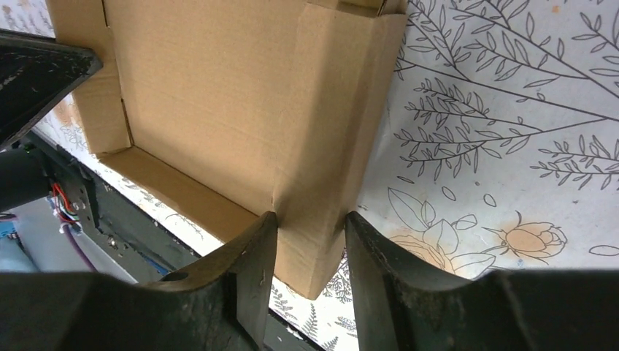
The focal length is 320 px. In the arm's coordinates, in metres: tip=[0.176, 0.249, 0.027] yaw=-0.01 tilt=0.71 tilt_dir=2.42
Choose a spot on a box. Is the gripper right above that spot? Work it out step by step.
Box: pixel (231, 102)
Going straight down, the gripper lands at: (310, 217)
Error right in the image ≈ -0.064 m
Error up in the image ≈ 0.044 m
Image right, in the arm's axes = (cos(yaw), sin(yaw)) = (cos(-0.01), sin(-0.01)) = (1.000, -0.010)
Image up, in the arm's axes = (-sin(yaw), cos(yaw)) = (0.010, 1.000)
Move = error right × image right + error up × image up = -0.064 × (1.000, -0.010) + 0.044 × (0.010, 1.000) = (-0.064, 0.045) m
Target = tip + move = (0.176, 0.249) + (-0.064, 0.045) = (0.112, 0.294) m
Length of the move = √((-0.064)² + 0.045²) = 0.078 m
Lined up (within 0.02 m)? 0.078 ≥ 0.02, so no
